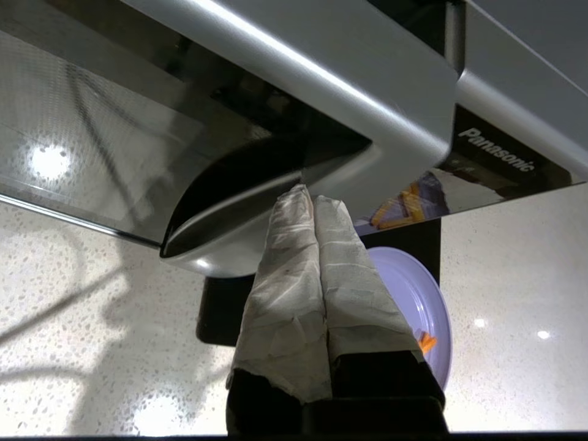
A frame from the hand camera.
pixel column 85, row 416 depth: 29 cm
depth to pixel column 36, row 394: 28 cm
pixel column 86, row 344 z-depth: 30 cm
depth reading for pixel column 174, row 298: 34 cm
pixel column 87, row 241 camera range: 31 cm
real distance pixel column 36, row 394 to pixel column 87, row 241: 12 cm
